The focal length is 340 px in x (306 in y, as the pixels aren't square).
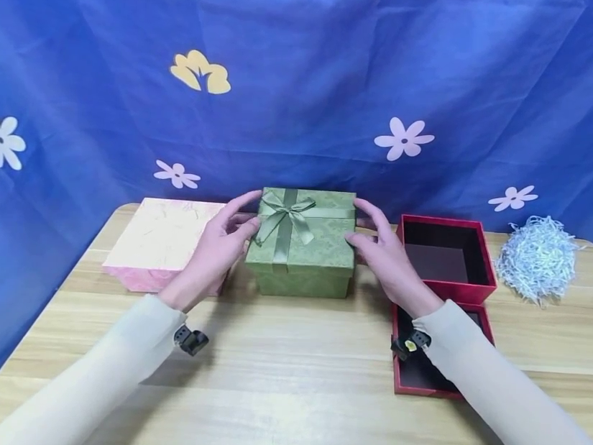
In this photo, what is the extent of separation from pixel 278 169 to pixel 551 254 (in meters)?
0.498

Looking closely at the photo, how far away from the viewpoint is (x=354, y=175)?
56.6cm

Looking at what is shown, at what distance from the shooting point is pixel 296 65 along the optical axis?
41.4cm

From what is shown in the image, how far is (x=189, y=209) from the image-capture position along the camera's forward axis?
0.589 metres

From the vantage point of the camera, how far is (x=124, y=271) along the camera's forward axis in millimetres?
538

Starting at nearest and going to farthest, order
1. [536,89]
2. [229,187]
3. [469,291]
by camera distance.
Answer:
[536,89] → [469,291] → [229,187]

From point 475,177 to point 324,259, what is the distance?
322 millimetres

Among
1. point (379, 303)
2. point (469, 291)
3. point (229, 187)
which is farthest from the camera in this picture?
point (229, 187)

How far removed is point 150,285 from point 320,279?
25.5cm

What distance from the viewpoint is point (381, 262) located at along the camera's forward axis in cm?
42.7

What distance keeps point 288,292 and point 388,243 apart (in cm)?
21.4

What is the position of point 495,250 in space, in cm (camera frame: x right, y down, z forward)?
(41.2, 6.4, 65.8)

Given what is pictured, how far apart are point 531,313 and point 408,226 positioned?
0.912ft

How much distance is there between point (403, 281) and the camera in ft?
1.350

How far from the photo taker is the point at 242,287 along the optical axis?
0.604 metres

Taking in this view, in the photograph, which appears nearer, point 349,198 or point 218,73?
point 218,73

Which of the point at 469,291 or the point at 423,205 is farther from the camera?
the point at 423,205

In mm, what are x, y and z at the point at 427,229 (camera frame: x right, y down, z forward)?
(241, 14, 602)

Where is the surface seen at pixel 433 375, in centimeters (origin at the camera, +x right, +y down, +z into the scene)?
(20.3, 25.4, 48.8)

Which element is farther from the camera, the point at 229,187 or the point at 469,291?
the point at 229,187

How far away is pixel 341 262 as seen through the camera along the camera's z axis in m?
0.469

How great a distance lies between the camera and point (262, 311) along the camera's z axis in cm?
58.0

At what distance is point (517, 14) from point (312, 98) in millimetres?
257
